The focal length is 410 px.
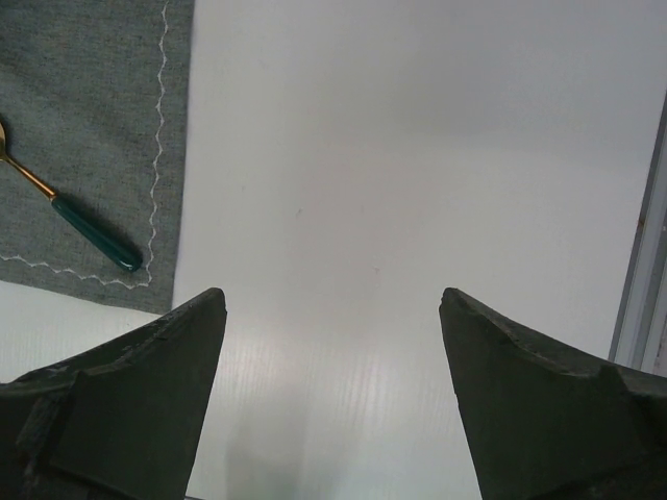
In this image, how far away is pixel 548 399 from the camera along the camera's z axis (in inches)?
2.94

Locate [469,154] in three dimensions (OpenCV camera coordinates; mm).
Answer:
(94, -68, 288)

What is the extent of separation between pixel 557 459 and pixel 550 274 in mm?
249

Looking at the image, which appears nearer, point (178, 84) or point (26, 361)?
point (178, 84)

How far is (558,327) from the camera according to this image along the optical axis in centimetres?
29.7

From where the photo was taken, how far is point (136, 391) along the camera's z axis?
0.082m

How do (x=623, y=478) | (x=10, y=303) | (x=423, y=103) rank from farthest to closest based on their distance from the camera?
(x=10, y=303)
(x=423, y=103)
(x=623, y=478)

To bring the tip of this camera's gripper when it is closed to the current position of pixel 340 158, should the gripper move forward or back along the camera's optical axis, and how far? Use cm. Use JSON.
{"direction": "forward", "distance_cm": 14.9}

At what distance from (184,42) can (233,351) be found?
239mm

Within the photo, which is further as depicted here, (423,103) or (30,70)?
(30,70)

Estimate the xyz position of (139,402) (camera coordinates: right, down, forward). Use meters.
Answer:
(-0.041, 0.031, 0.083)

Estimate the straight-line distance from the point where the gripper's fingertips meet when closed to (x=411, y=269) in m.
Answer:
0.163

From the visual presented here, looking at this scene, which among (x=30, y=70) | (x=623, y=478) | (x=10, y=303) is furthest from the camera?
(x=10, y=303)

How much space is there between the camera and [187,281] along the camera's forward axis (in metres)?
0.323

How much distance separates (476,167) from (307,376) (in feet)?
0.667

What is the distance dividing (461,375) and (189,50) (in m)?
0.297

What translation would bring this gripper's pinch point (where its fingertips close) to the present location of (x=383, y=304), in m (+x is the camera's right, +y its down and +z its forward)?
(0.037, 0.024, 0.159)

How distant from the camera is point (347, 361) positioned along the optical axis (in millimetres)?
317

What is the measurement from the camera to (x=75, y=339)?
34.0cm

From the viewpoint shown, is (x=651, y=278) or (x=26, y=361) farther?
(x=26, y=361)

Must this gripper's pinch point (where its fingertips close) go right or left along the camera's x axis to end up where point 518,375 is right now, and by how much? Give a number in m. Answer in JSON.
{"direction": "right", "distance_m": 0.041}

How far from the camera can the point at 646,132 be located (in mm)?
275

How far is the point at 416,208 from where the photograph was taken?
0.297 m

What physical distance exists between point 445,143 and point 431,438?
0.225 m

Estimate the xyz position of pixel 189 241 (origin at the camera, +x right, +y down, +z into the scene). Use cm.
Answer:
(-11.6, -0.7, 31.8)

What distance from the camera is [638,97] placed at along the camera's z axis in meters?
0.273

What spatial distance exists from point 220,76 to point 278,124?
5.7cm
